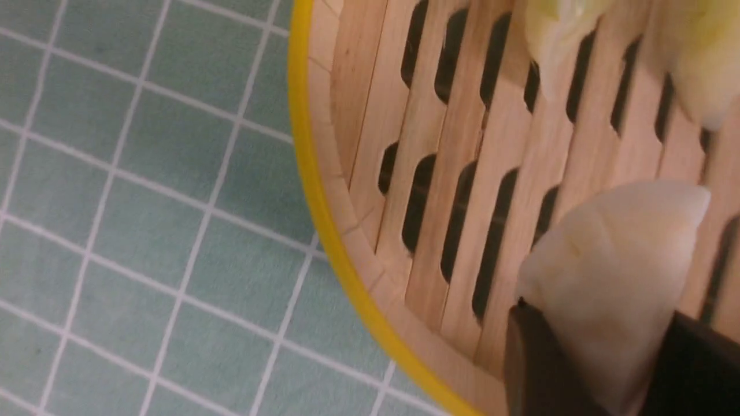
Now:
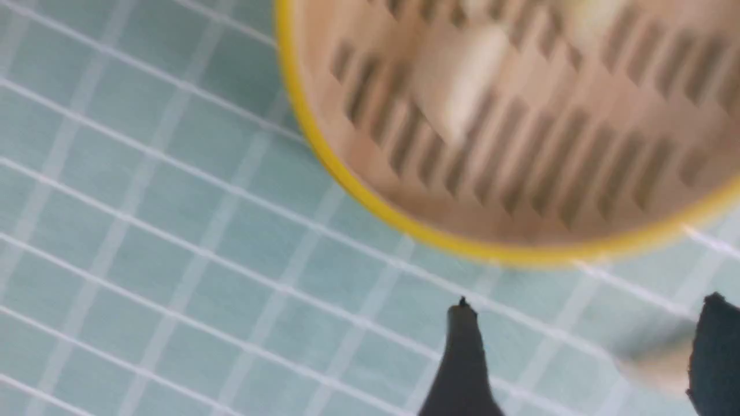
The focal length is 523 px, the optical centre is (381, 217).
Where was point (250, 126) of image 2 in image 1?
[288, 251]
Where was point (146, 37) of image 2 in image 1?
[166, 158]
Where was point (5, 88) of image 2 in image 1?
[21, 224]
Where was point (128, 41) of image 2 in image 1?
[147, 164]
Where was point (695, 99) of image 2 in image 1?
out of view
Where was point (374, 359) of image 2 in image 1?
out of view
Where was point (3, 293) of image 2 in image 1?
out of view
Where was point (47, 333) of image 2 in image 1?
out of view
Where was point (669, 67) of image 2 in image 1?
out of view
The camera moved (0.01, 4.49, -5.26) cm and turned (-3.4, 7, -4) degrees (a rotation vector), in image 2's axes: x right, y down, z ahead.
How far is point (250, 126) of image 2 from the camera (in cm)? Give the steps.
In image 1: (288, 251)
Lens distortion: small
Corrected for the turn = (288, 251) rotated by (3.4, -7, 4) degrees = (219, 211)
Shift in y = 211 - 126 = 85 px
Pixels from centre = 211 - 217 = -6 px
Depth = (focal length · move down - pixels from centre · move ahead) / shift = (523 · 4.49 - (-6) · (-5.26)) / 85 = (2348.27 - 31.56) / 85 = 2316.71 / 85 = 27.3 cm
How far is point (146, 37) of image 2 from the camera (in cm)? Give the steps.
In image 1: (166, 158)
Lens distortion: small
Corrected for the turn = (166, 158) rotated by (3.4, -7, 4) degrees = (91, 103)
Shift in y = 103 - 37 = 66 px
Pixels from centre = 103 - 217 = -114 px
Depth = (focal length · move down - pixels from centre · move ahead) / shift = (523 · 4.49 - (-114) · (-5.26)) / 66 = (2348.27 - 599.64) / 66 = 1748.63 / 66 = 26.5 cm
